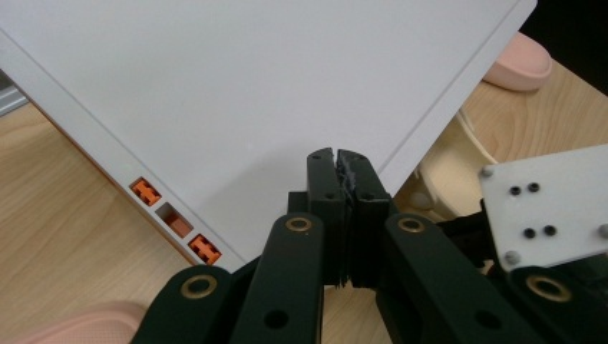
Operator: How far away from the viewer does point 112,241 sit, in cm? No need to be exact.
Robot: 25 centimeters.
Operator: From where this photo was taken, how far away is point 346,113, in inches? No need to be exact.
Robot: 5 inches.
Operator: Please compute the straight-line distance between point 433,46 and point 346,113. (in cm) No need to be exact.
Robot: 6 centimeters.
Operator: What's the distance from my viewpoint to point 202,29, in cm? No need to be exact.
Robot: 13 centimeters.
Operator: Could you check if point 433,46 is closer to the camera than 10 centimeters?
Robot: No.
